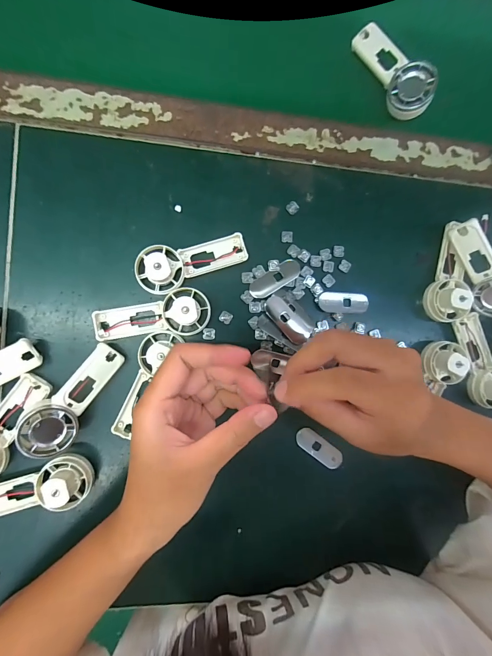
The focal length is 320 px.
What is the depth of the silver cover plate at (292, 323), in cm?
28.7
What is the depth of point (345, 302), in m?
0.293
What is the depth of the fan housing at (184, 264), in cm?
26.7
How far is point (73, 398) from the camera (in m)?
0.242
